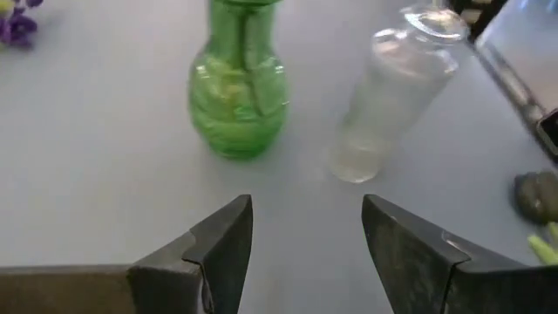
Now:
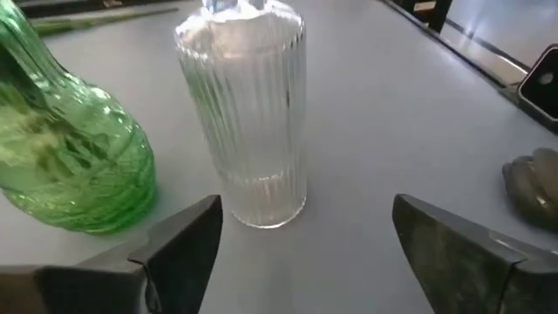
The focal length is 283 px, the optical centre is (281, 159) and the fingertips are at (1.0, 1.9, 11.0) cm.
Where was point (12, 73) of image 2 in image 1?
[240, 42]
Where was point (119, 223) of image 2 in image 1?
[239, 155]
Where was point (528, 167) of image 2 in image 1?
[535, 181]
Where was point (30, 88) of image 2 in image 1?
[245, 54]
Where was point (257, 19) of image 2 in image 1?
[426, 56]
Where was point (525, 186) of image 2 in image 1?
[530, 192]
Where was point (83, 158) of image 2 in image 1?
[251, 111]
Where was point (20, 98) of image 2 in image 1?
[238, 59]
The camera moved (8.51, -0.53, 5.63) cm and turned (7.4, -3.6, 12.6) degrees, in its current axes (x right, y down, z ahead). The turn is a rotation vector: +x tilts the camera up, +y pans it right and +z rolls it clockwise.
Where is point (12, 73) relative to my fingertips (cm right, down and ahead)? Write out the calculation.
In image 1: (240, 42)
Lens distortion: small
With the camera's turn undone = (240, 42) rotated by (-7.4, 3.6, -12.6) degrees = (240, 93)
Disparity in x = 240 - 12 = 228 px
Pixels from centre = 240 - 281 = -41 px
Depth = (focal length * move right - pixels from centre * move ahead) / disparity = (283 * 8.51 - (-41) * 5.63) / 228 = (2408.33 - (-230.83)) / 228 = 2639.16 / 228 = 11.6 cm
Right of the camera ≈ -11.2 cm
Down from the camera ≈ -3.6 cm
From the fingertips = (right, down, depth) - fingertips = (-11.2, -3.6, 11.6) - (1.0, 1.9, 11.0) = (-12.2, -5.5, 0.6) cm
Would the fingertips close on that exact spot? no
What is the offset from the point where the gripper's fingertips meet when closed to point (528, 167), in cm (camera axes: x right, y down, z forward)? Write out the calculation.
In image 1: (535, 181)
Lens distortion: small
With the camera's turn undone = (535, 181) rotated by (-7.4, 3.6, -12.6) degrees = (573, 158)
Disparity in x = 573 - 528 = 45 px
Pixels from centre = 573 - 281 = 292 px
Depth = (focal length * move right - pixels from centre * move ahead) / disparity = (283 * 8.51 - 292 * 5.63) / 45 = (2408.33 - 1643.96) / 45 = 764.37 / 45 = 17.0 cm
Right of the camera ≈ 15.0 cm
Down from the camera ≈ 0.5 cm
From the fingertips = (right, down, depth) - fingertips = (15.0, 0.5, 17.0) - (1.0, 1.9, 11.0) = (14.0, -1.4, 6.0) cm
Would the fingertips close on that exact spot? no
